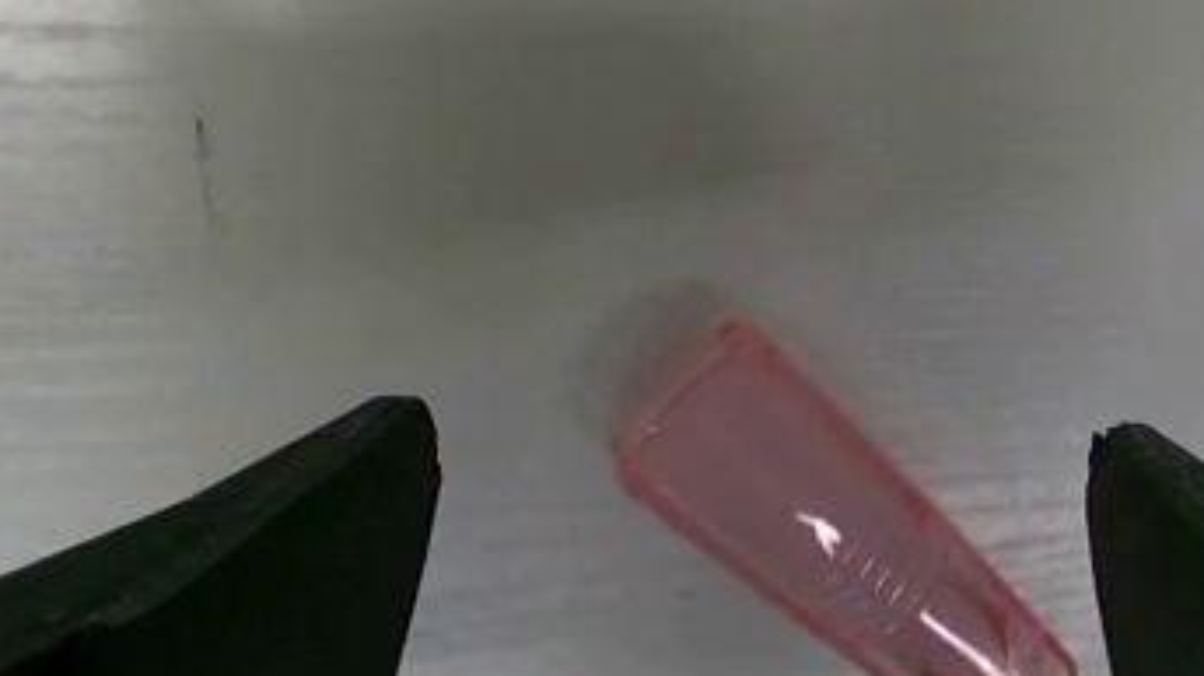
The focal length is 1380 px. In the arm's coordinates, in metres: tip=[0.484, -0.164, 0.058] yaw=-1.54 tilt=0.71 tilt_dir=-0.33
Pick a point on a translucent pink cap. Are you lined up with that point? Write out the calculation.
Translucent pink cap: at (733, 446)
Going straight down, the gripper lands at: (694, 362)
Gap right in the picture: about 0.005 m
Gap up in the picture: about -0.010 m
Picture right, in the arm's axes = (cos(yaw), sin(yaw)) = (cos(-1.54), sin(-1.54)) = (0.031, -1.000)
Picture up, in the arm's axes = (-sin(yaw), cos(yaw)) = (1.000, 0.031)
Move = gap right * picture right + gap up * picture up = 0.005 * (0.031, -1.000) + (-0.010) * (1.000, 0.031) = (-0.010, -0.005) m
New position = tip + move = (0.484, -0.164) + (-0.010, -0.005) = (0.474, -0.169) m
Distance to move = sqrt((-0.010)^2 + (-0.005)^2) = 0.011 m
Lined up (within 0.02 m)? 0.011 < 0.02, so yes
